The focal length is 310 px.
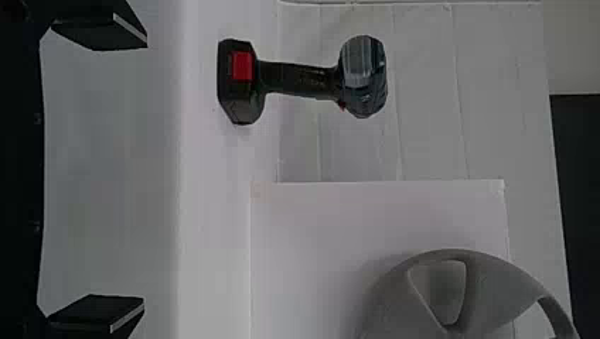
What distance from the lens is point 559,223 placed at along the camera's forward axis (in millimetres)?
1048

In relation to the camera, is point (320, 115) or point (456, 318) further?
point (320, 115)

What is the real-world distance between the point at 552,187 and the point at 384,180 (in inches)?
23.33

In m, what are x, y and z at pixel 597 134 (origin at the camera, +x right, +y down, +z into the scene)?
(1.066, -0.131, 1.082)

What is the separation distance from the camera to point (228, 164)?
0.330 meters

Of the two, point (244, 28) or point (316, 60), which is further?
point (316, 60)

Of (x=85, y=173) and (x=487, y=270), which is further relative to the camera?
(x=487, y=270)

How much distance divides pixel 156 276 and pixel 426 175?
3.342 ft

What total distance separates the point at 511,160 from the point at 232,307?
1.109 m

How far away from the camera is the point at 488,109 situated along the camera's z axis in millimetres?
1085

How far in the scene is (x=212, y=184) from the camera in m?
0.273

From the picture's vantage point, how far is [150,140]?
0.198 metres

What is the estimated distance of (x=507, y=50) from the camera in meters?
1.111

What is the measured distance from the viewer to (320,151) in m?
1.070

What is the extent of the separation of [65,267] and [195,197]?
0.294 ft

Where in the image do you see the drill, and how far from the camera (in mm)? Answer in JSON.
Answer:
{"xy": [300, 79], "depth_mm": 299}

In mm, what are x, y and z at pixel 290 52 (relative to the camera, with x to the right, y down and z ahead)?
(-31, -433, 1110)

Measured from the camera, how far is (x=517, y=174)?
1.061m
